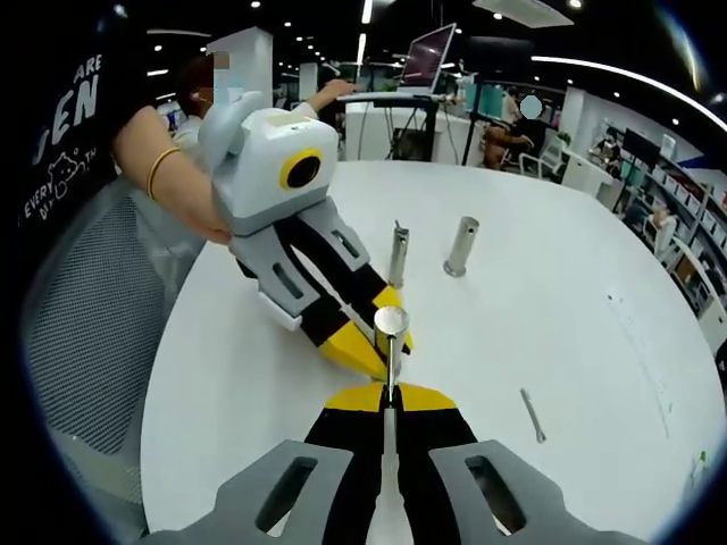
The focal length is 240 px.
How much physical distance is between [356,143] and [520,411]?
6.794ft

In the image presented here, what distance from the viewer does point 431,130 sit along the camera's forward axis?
706 millimetres

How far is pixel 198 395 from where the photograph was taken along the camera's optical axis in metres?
0.137

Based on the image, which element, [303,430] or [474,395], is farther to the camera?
[474,395]

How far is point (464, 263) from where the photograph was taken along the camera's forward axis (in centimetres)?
24.7

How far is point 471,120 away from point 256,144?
1.821 meters

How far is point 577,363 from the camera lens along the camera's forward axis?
0.566ft

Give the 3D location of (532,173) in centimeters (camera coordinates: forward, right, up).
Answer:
(192.2, 156.5, 106.9)

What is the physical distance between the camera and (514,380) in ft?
0.547

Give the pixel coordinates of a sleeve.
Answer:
(80, 101)

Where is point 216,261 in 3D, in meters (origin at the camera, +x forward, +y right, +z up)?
(0.252, -0.203, 0.020)

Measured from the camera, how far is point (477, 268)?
0.267 m

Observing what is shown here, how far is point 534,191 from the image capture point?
0.512 metres

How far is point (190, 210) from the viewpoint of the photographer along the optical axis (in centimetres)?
14.3

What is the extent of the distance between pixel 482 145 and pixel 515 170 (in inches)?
16.52

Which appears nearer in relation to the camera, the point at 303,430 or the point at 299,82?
the point at 303,430

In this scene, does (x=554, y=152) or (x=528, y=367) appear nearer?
(x=528, y=367)

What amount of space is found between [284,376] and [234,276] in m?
0.138
